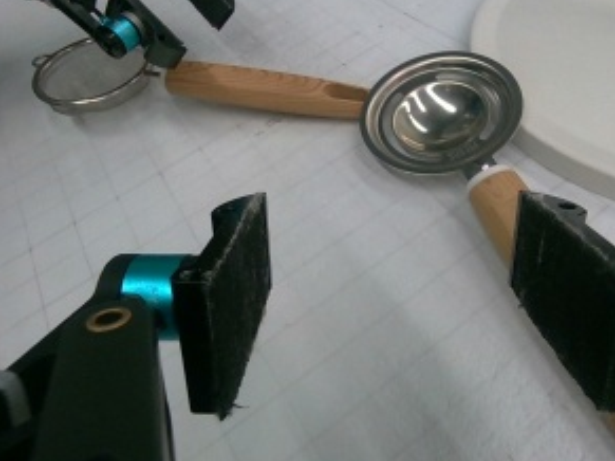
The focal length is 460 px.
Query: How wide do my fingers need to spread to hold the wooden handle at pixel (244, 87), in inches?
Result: I'd say 0.8 inches.
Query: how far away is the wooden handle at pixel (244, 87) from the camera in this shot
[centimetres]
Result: I'd say 23.7 centimetres.
